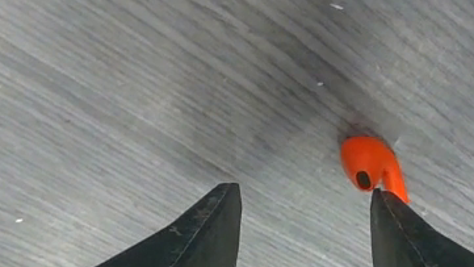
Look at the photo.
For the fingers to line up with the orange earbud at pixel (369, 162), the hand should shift 1.9 centimetres to the right.
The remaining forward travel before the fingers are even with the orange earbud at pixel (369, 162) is 0.7 centimetres.
